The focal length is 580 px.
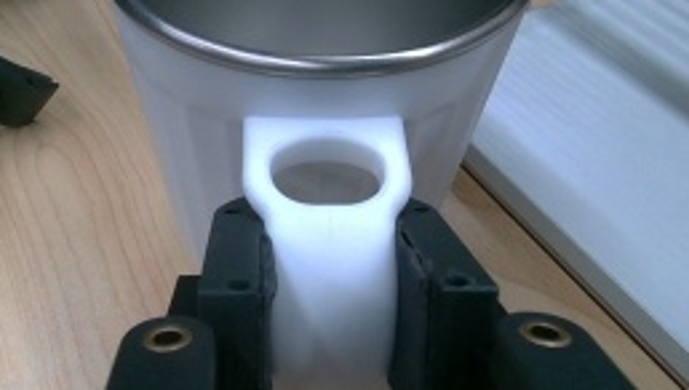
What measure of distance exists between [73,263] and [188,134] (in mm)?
107

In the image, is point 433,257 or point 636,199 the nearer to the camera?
point 433,257

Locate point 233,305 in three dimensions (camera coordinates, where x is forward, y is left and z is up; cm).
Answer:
(6.6, 1.3, -1.3)

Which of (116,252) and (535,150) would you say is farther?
(535,150)

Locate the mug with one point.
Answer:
[321,41]

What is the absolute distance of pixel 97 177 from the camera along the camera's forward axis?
0.644 ft

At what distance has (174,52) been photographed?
0.080 m

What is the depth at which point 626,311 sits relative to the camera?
0.576ft

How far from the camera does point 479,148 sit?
19.9cm

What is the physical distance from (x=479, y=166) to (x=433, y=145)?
0.355 feet

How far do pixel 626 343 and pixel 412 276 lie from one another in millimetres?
131

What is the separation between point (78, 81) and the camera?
225 mm

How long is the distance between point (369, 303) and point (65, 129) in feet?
0.573

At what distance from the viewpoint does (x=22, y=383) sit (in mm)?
152

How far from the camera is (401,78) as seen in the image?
3.22 inches

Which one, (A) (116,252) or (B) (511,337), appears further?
(A) (116,252)

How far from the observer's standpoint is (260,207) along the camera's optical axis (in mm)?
78

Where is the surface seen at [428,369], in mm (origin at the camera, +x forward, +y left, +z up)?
(73, -10, -22)
